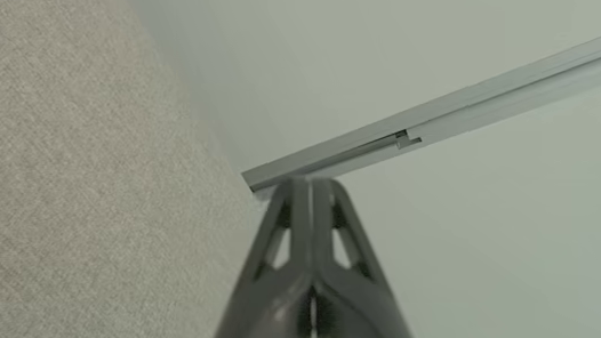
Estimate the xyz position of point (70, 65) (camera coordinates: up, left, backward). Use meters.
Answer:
(0.051, 0.113, -0.276)

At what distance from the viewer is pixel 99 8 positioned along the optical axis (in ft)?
1.05

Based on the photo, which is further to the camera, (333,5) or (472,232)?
(472,232)

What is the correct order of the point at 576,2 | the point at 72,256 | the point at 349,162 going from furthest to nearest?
1. the point at 349,162
2. the point at 576,2
3. the point at 72,256

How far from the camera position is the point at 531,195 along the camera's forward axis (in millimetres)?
779

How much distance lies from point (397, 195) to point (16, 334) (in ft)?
2.12

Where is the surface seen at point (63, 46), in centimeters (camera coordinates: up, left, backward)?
(6.0, 11.7, -27.6)

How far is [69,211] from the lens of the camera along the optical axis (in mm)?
244

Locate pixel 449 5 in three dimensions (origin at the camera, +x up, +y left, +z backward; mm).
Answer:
(185, -168, -618)

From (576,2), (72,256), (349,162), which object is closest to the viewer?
(72,256)

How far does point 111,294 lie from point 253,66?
471 mm

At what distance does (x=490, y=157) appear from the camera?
2.454 ft

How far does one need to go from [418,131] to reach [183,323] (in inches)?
19.86

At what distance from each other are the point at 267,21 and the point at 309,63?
7.2 cm

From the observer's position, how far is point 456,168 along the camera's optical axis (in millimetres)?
765

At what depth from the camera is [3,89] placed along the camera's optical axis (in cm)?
23.0

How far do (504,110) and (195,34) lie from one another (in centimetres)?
39.3

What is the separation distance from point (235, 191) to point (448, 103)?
38.8 cm

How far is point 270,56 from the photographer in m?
0.68

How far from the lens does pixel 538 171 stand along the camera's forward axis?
2.478 ft

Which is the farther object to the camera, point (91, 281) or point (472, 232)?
point (472, 232)

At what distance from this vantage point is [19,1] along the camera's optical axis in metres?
0.26

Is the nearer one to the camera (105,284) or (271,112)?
(105,284)
